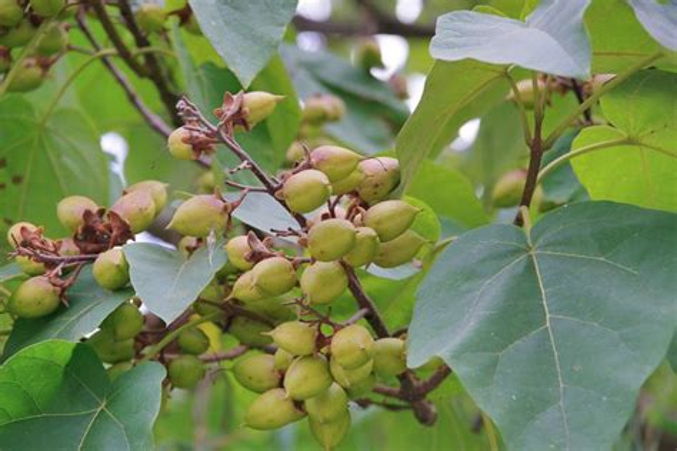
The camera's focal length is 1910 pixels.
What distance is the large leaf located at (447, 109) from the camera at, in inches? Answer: 49.9 inches.
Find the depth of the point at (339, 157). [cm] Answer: 123.0 centimetres.
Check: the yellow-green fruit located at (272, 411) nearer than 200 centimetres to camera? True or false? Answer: True.
